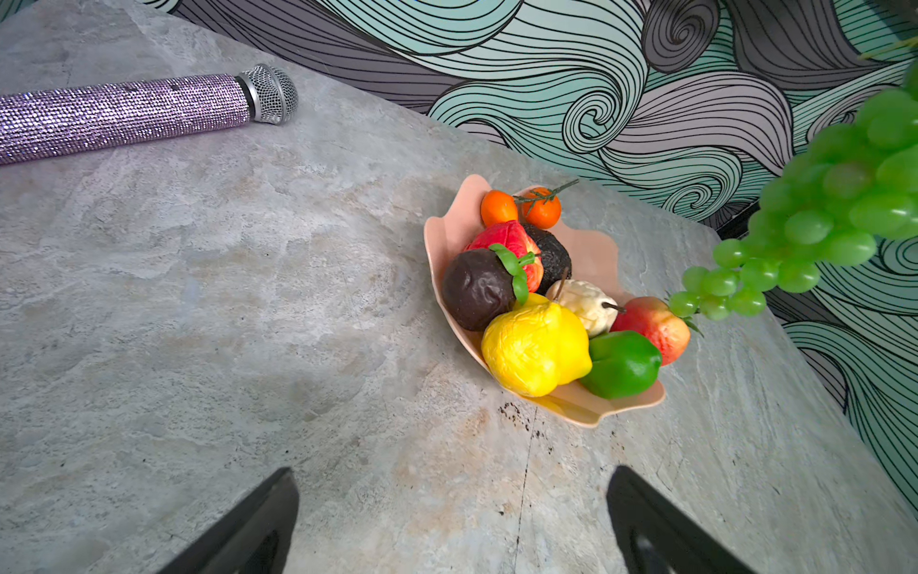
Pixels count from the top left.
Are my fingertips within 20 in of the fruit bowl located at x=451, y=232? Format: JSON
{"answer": true}
